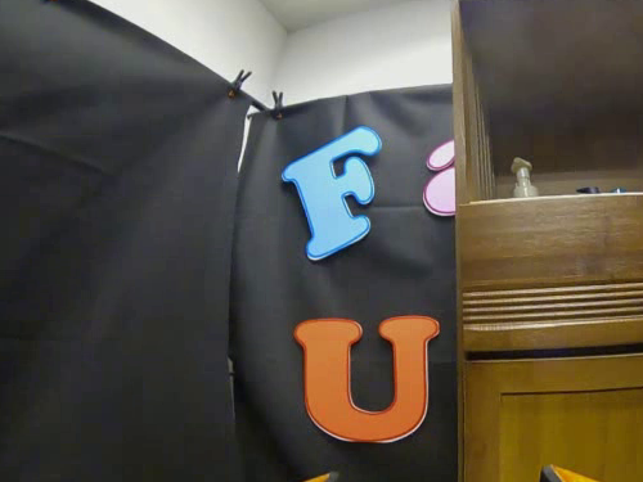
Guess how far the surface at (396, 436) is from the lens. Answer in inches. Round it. 26 in
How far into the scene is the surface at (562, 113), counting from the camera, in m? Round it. 0.63 m
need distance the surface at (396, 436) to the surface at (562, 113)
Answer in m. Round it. 0.74 m
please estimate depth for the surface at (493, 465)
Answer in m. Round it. 0.25 m
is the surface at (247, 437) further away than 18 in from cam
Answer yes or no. Yes
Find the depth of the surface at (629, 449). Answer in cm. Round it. 20 cm
